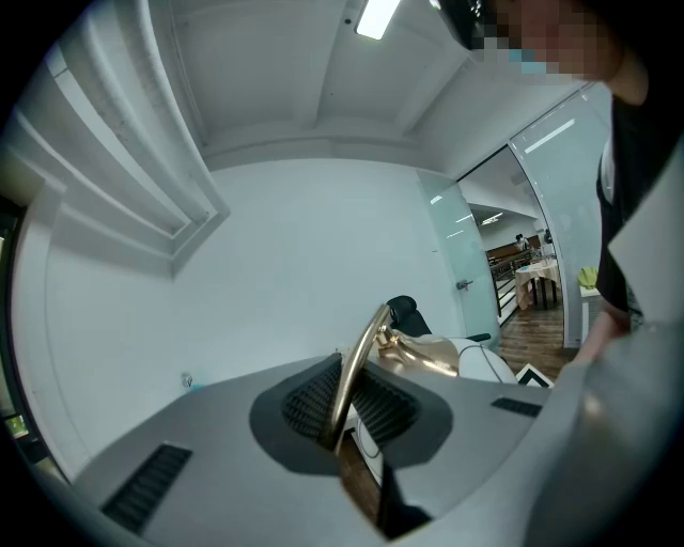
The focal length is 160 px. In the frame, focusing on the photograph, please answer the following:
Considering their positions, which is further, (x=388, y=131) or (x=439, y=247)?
(x=388, y=131)

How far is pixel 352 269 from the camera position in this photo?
1201mm

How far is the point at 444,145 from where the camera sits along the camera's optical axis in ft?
5.672

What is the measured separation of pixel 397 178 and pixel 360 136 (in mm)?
823

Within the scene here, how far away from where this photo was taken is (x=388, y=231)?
134.7cm

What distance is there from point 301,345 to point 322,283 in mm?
451

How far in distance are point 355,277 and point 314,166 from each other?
41.65 inches

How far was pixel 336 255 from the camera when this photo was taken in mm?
1188

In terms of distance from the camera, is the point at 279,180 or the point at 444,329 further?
the point at 444,329

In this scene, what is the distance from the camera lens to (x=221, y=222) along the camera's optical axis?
1.012 metres

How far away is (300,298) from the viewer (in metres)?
1.073

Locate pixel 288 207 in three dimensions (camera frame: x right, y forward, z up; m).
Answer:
(-0.422, 1.156, 0.511)

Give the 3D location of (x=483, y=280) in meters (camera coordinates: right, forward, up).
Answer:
(1.718, 1.601, -0.080)

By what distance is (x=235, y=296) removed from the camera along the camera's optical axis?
96.6 cm

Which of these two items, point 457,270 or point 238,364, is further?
point 457,270

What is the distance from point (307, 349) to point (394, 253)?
101.7cm

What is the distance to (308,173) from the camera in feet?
4.102
